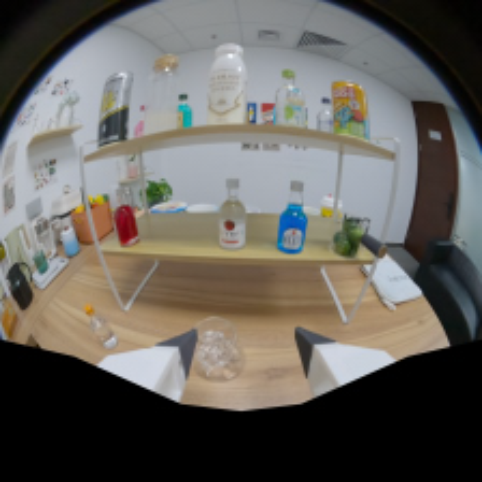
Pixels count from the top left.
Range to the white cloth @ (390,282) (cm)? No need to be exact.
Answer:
The white cloth @ (390,282) sits about 39 cm away.
